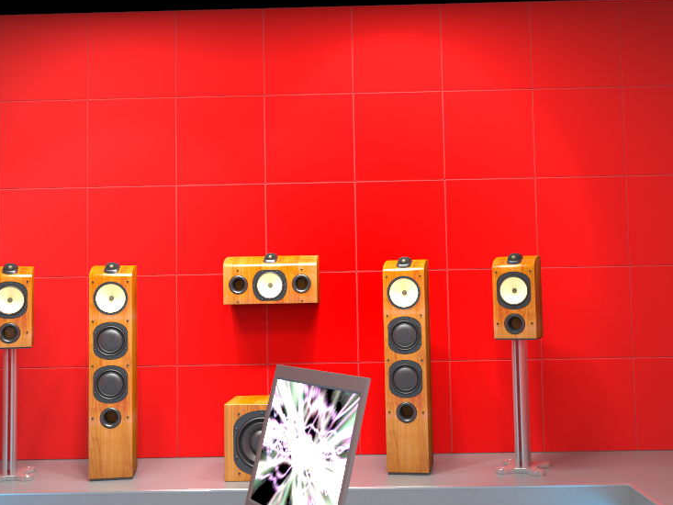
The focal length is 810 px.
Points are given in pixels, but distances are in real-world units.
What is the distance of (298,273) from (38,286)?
4.89ft

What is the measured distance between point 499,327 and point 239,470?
1417mm

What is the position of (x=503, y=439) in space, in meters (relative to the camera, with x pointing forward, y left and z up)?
(4.42, -0.91, -1.01)

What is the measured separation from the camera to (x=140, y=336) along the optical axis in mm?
4521

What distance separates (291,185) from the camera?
454cm

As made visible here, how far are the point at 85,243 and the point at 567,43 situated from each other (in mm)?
2915

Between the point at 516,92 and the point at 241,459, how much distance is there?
2462mm

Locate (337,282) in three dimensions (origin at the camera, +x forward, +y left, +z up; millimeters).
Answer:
(4497, -5, -164)

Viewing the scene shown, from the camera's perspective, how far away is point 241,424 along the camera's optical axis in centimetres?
386

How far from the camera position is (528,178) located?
14.7 ft

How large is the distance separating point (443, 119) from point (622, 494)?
7.04ft

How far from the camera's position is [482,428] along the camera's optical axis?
4423 millimetres

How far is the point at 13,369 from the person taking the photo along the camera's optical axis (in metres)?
4.03

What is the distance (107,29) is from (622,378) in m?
3.46

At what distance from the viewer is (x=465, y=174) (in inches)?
178

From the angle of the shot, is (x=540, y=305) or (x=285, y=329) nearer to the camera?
(x=540, y=305)

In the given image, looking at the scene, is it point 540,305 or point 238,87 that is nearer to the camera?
point 540,305

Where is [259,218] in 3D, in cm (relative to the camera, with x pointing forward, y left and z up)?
(453, 43, 19)

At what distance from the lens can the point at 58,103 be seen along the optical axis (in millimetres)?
4613

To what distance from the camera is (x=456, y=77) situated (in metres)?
4.54

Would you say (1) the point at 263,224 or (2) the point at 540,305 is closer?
(2) the point at 540,305
